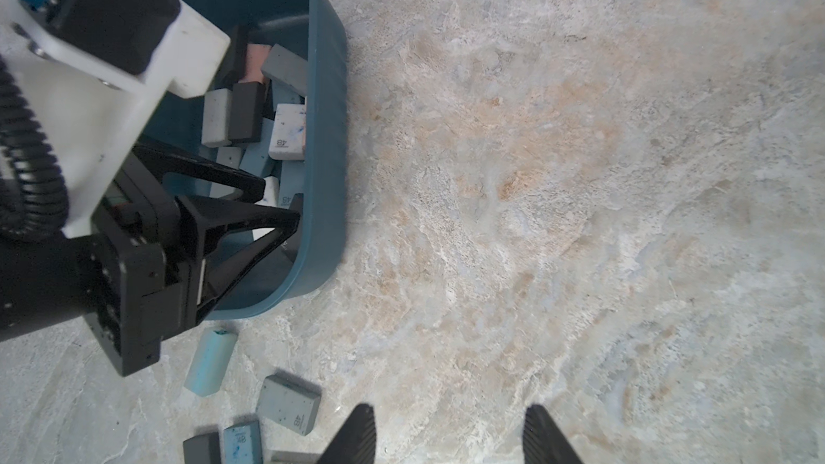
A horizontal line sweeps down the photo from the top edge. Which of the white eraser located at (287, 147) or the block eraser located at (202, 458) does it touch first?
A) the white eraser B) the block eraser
A
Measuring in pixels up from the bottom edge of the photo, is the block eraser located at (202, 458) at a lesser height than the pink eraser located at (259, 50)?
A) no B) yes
B
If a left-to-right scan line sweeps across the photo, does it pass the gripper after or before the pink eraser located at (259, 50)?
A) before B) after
B
